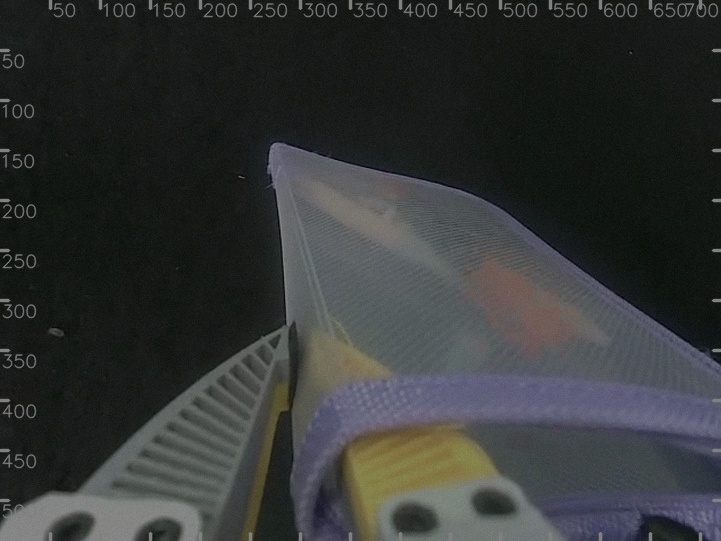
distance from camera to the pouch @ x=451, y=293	212 mm.
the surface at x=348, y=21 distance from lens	285 mm.
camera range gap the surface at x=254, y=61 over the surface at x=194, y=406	180 mm.
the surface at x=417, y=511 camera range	72 mm.
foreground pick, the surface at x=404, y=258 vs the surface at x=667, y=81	The surface at x=404, y=258.
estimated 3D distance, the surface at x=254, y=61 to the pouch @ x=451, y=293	166 mm.
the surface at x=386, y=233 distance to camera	233 mm.
